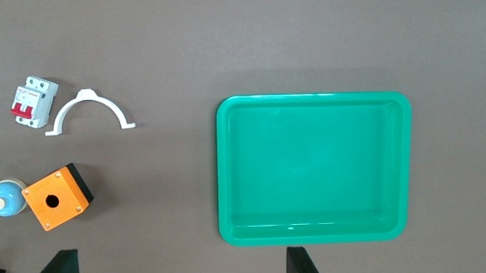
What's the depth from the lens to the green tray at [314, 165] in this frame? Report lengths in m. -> About 0.627 meters from the camera.
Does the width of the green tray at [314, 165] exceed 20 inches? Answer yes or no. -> No.
